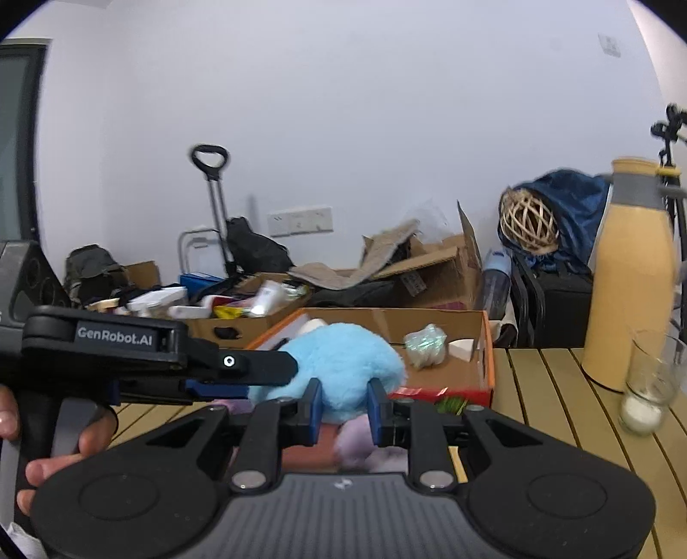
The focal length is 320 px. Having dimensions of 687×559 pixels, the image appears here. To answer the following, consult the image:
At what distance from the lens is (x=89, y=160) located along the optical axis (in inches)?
51.88

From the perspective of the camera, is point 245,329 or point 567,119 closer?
point 245,329

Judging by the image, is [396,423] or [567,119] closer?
[396,423]

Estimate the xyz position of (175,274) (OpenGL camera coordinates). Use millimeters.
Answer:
(-831, 184, -1411)

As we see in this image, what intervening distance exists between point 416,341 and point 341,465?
23.1 centimetres

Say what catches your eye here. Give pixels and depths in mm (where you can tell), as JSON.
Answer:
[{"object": "glass", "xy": [649, 387]}, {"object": "tall yellow flask", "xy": [631, 280]}, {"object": "box", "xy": [487, 366], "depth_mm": 336}, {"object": "slatted wooden table", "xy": [550, 409], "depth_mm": 329}]

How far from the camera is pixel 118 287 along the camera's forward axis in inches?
53.57

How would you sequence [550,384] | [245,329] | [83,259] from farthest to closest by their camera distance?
[83,259]
[245,329]
[550,384]

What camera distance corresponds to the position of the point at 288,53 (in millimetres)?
913

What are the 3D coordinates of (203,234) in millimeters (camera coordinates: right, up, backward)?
(-626, 342, -1289)

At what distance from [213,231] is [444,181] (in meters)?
0.923

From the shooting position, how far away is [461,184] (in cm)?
93.2

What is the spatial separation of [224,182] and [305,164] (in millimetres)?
373

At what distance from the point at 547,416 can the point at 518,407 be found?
4.2cm

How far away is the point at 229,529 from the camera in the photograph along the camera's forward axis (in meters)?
0.041

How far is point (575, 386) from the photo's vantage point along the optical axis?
355 mm

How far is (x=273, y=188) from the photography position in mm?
1132

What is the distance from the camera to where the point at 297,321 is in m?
0.566
